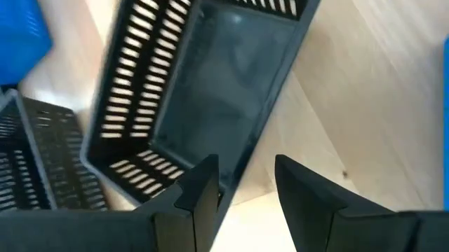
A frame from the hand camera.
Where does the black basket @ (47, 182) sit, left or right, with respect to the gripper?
left
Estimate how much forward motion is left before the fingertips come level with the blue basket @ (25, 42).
Still 146 mm.
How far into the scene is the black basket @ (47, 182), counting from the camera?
Roughly 181 mm from the viewpoint.
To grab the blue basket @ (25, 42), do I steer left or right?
left
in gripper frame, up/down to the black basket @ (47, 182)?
Nudge it 48 mm down.
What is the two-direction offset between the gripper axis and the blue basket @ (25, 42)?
It's 214 mm left and 59 mm up in the gripper's frame.
